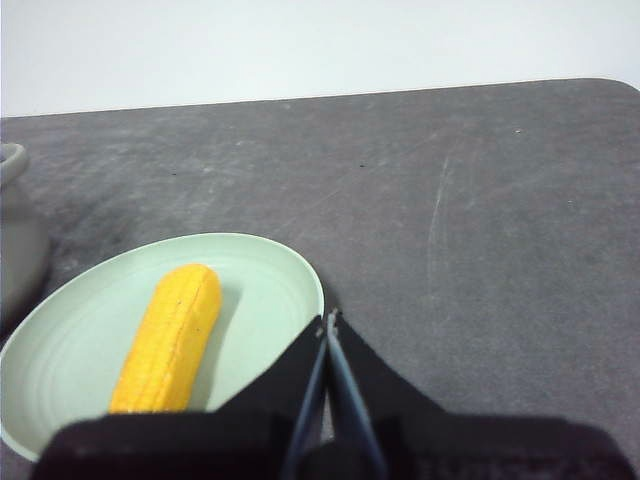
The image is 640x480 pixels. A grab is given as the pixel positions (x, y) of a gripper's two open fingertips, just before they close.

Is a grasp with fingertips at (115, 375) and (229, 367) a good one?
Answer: Yes

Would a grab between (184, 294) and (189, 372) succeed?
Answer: No

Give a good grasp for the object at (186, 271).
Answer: [[127, 347], [233, 345]]

